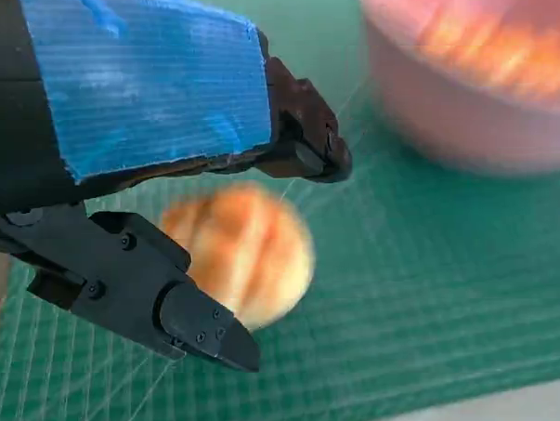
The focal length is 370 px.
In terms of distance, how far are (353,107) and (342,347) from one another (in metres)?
0.178

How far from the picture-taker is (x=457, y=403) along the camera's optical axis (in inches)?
6.61

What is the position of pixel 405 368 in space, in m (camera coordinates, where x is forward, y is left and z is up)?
(0.176, -0.061, -0.076)

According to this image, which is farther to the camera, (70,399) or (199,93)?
(70,399)

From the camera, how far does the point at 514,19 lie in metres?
0.267

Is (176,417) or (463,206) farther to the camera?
(463,206)

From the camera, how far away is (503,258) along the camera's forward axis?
21.0cm

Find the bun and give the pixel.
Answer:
[245,251]

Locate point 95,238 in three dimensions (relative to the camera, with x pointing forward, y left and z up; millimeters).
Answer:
(75, 38, -6)

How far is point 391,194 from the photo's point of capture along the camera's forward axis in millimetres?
234

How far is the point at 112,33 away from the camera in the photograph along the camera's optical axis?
53 millimetres

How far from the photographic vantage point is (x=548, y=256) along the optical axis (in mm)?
212

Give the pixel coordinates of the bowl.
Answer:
(469, 107)

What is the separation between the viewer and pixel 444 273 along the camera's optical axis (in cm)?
20.4

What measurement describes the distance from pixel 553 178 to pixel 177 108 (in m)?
0.270

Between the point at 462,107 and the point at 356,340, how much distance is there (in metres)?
0.123

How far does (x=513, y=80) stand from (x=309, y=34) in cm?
17.5

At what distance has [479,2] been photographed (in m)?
0.269
